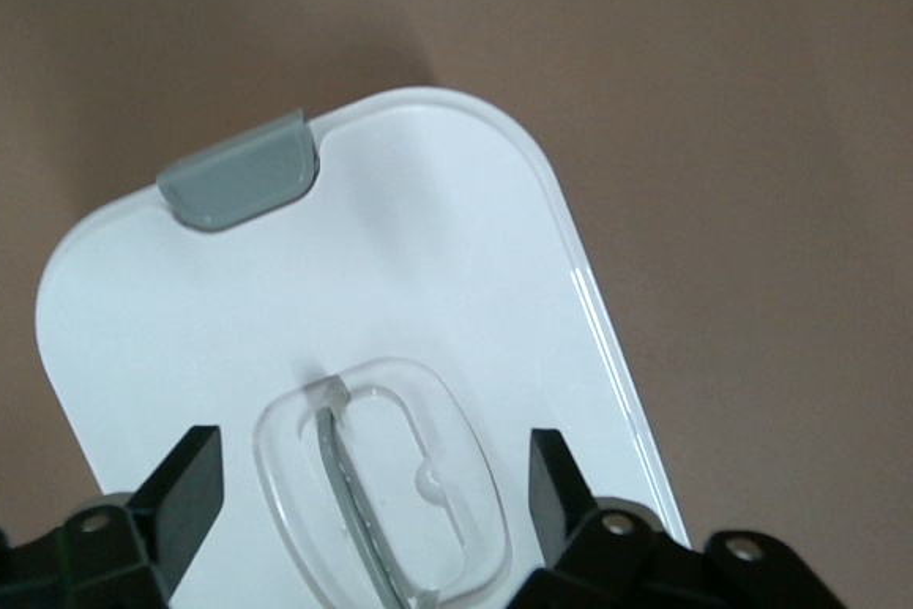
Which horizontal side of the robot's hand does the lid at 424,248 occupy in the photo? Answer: right
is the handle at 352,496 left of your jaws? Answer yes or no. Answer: yes
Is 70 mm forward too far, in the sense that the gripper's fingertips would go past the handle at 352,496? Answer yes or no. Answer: no
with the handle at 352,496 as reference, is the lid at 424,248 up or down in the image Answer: up
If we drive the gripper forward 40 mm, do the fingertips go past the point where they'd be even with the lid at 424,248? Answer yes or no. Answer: no
